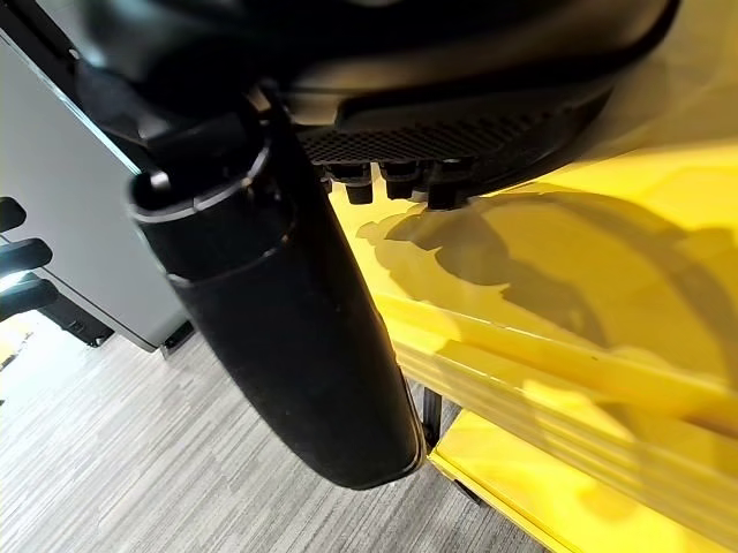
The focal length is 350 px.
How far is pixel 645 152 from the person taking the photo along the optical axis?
0.431ft

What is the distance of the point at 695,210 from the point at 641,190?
0.018 meters

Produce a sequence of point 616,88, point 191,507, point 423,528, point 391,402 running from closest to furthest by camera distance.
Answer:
point 391,402 → point 616,88 → point 423,528 → point 191,507

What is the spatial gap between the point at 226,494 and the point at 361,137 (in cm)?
110.0

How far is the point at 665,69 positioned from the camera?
13.6 centimetres

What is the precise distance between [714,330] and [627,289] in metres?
0.024

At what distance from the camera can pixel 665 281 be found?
108 millimetres

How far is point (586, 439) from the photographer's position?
0.339ft

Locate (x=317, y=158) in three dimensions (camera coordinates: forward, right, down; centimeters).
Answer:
(7.6, -1.1, -2.8)

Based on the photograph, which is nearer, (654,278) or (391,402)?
(391,402)

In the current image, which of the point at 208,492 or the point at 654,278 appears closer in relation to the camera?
the point at 654,278

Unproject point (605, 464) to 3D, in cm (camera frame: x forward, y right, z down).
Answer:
(10.4, 7.2, 5.4)

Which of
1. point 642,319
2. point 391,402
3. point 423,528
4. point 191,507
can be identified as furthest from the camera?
point 191,507

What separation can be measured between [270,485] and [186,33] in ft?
3.311

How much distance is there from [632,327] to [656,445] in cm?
3.3

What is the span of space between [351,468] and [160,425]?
5.056 ft

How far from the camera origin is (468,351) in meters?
0.133

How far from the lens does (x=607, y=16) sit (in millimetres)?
43

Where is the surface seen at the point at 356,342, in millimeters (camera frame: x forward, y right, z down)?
(65, -2, 11)

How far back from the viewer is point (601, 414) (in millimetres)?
100

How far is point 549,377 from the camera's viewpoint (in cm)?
11.4

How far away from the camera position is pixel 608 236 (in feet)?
0.410

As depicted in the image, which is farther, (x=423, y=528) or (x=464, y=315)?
(x=423, y=528)
